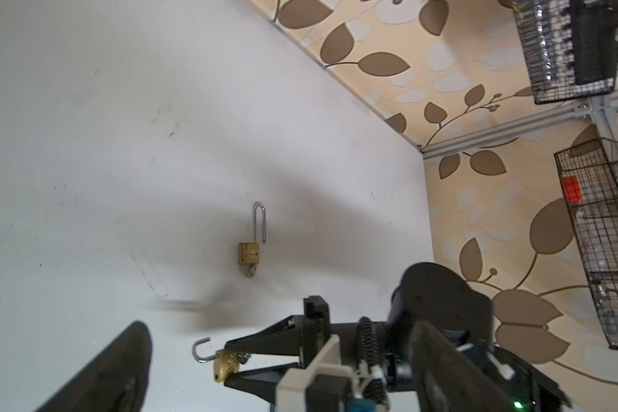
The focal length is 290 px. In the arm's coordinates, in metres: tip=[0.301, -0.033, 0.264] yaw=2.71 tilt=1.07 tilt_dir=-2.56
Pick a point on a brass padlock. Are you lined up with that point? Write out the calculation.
Brass padlock: at (249, 249)
Spot straight below the gripper: (84, 313)
Gap right in the picture ≈ 0.173 m
Gap up in the picture ≈ 0.067 m
Picture right, in the arm's axes = (cos(yaw), sin(yaw)) = (cos(2.71), sin(2.71)) = (-0.908, 0.418)
Picture up, in the arm's axes = (-sin(yaw), cos(yaw)) = (-0.418, -0.908)
Move = gap right × picture right + gap up × picture up = 0.173 × (-0.908, 0.418) + 0.067 × (-0.418, -0.908) = (-0.185, 0.011) m
New position = tip + move = (0.301, -0.033) + (-0.185, 0.011) = (0.116, -0.022) m
Length of the move = √((-0.185)² + 0.011²) = 0.185 m
Lined up (within 0.02 m)? 0.185 ≥ 0.02, so no
